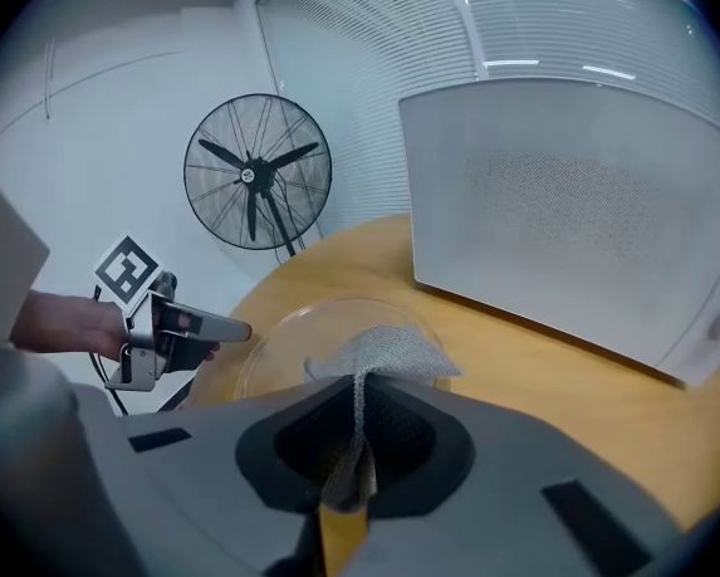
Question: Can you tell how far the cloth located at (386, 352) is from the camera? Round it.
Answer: 11 centimetres

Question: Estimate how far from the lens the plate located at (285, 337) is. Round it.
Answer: 27 centimetres

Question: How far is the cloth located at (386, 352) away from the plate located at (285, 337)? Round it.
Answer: 21 centimetres

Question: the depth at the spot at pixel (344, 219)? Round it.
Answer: 114 centimetres

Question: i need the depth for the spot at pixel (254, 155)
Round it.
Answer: 70 centimetres

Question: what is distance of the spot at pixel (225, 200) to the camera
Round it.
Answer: 77 centimetres

